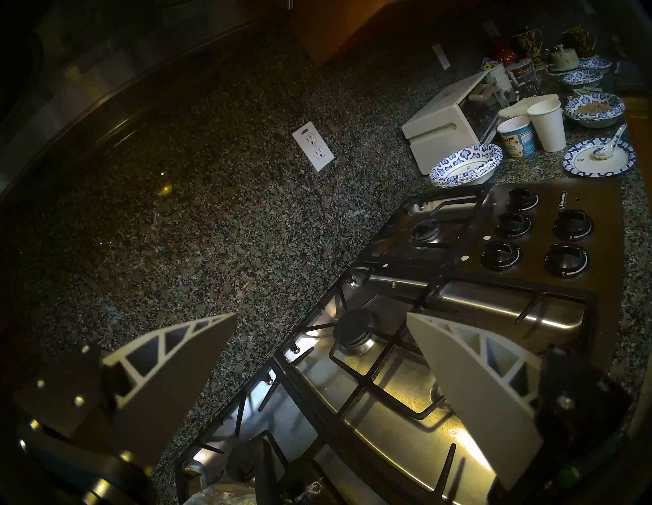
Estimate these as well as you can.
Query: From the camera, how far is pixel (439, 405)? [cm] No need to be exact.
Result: Around 29 centimetres.
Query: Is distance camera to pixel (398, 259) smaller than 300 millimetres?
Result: nope
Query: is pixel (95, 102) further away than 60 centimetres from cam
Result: nope
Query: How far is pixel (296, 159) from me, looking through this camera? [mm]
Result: Maybe 597 millimetres.
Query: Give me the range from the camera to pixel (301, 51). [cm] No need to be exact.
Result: Looks like 58 centimetres.
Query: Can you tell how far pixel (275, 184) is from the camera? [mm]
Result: It's 573 millimetres away.
